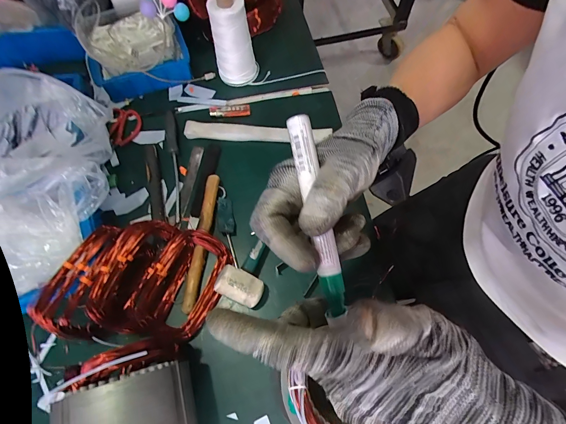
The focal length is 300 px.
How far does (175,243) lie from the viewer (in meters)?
0.505

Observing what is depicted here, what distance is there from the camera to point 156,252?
514mm

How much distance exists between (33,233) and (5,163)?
11.4 cm

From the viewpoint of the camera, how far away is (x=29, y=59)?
65.9 centimetres

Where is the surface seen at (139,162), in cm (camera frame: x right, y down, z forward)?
(-28.7, -9.9, 60.3)

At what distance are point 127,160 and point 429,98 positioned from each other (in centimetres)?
54.8

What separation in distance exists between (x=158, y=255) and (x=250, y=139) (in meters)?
0.287

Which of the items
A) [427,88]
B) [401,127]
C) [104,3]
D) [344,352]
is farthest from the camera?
[104,3]

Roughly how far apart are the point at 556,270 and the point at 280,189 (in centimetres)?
20.0

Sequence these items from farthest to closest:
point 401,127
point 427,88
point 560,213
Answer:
point 427,88 > point 401,127 > point 560,213

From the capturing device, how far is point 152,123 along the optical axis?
2.097 ft

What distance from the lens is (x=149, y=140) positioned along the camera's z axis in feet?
2.025

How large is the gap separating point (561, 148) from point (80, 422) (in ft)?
1.558

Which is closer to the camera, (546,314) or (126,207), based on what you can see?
(546,314)

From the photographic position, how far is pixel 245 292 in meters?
0.467

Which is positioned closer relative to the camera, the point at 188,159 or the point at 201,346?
the point at 201,346

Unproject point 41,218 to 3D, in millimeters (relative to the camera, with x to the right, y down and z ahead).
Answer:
(-378, 10, 473)

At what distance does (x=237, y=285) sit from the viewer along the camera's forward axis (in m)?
0.464

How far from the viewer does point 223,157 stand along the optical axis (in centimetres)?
61.3

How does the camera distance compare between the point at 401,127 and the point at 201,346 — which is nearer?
the point at 401,127

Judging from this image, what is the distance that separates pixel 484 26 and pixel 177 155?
517 millimetres

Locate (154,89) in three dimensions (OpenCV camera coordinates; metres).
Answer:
(-0.272, -0.259, 0.640)

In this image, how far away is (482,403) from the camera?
0.149 metres
